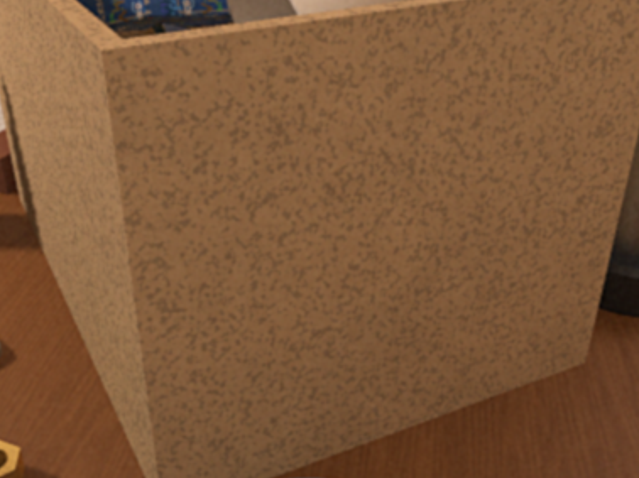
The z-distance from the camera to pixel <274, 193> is 312 mm.
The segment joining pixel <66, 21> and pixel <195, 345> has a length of 138 mm.
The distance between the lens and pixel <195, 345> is 326 mm.
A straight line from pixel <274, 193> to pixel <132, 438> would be 162 mm long.
